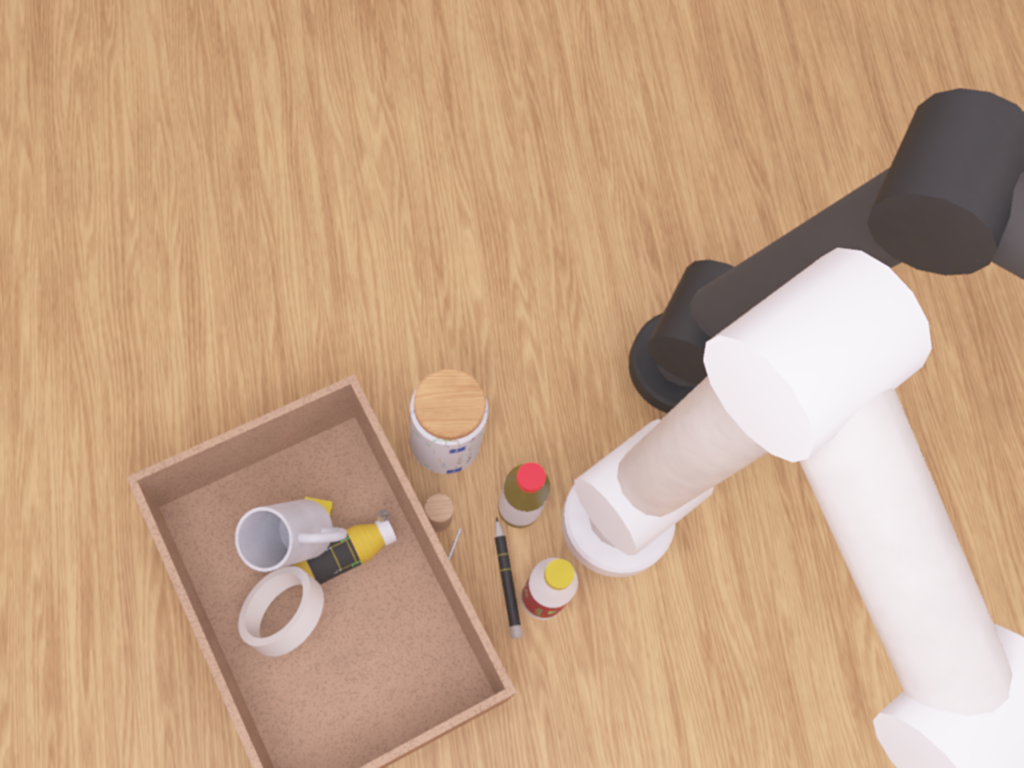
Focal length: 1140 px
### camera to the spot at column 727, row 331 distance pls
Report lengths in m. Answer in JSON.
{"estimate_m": 0.73}

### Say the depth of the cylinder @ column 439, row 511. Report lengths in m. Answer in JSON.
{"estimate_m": 1.28}

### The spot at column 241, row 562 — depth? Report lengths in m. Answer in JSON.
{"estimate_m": 1.29}

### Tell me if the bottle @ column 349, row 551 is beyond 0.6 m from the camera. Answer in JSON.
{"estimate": true}

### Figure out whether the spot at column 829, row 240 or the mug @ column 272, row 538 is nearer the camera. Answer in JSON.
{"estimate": "spot at column 829, row 240"}

